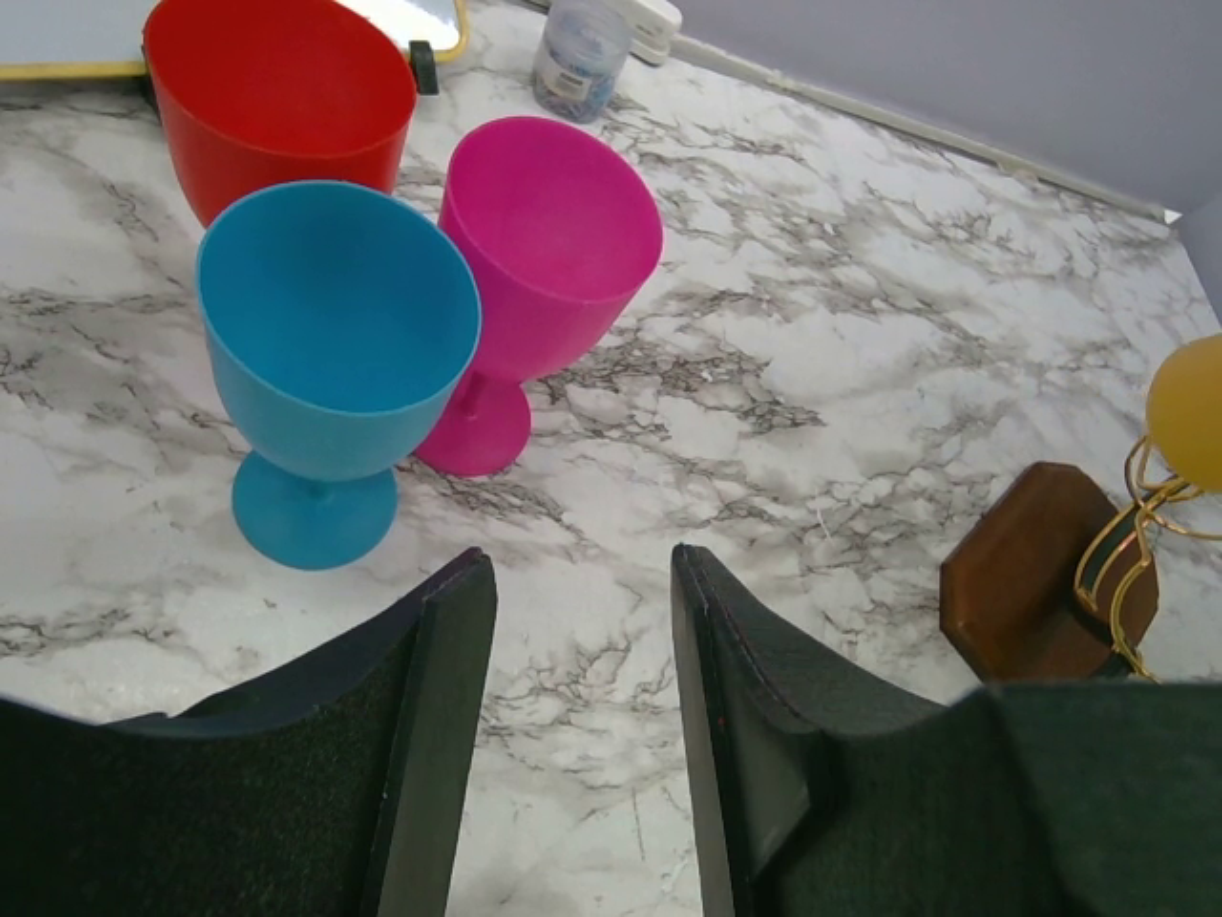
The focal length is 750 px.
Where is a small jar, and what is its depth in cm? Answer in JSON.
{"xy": [587, 37], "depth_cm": 49.5}
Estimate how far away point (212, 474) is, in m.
0.346
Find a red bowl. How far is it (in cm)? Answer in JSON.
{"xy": [277, 90], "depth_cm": 27.8}
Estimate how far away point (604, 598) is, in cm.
39.6
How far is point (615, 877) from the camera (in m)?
0.343
